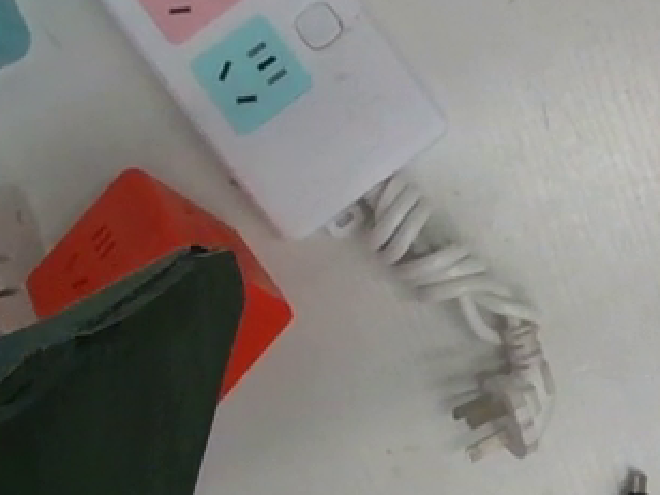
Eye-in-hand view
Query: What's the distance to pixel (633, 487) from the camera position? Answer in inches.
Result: about 15.2 in
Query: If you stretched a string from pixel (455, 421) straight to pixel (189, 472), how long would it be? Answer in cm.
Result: about 26.3 cm
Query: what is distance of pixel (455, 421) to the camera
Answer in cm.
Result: about 39.1 cm
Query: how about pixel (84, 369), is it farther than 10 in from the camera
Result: no
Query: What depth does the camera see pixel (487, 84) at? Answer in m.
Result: about 0.381 m
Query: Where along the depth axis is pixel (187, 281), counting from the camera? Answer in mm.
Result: about 135 mm
